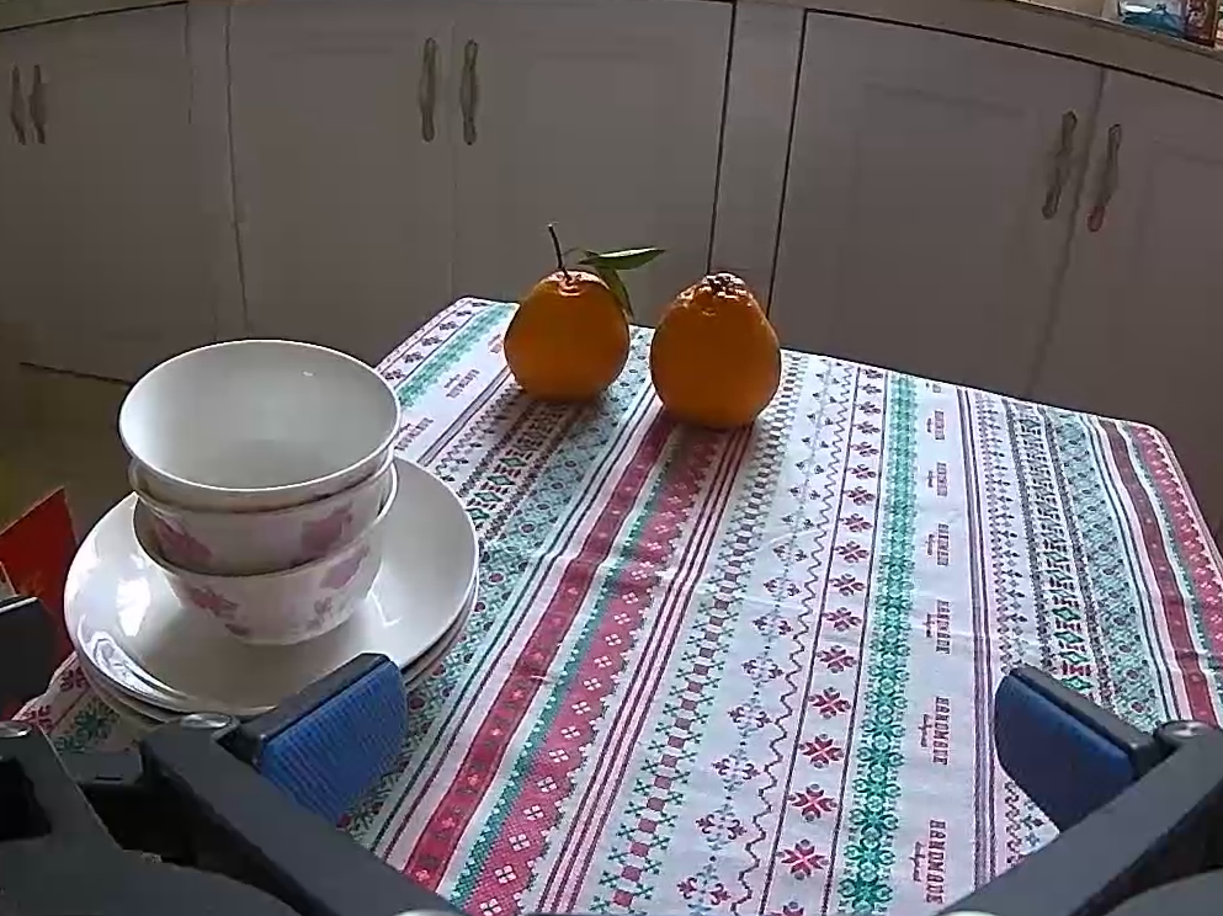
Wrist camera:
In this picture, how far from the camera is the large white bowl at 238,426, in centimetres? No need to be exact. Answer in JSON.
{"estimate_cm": 34}
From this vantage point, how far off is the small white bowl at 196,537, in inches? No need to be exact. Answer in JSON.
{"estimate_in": 11}
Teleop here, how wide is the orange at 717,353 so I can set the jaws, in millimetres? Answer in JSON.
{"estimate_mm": 79}
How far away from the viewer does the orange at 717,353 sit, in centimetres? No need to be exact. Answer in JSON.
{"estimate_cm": 54}
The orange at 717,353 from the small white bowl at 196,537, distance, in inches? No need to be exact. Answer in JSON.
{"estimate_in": 13}
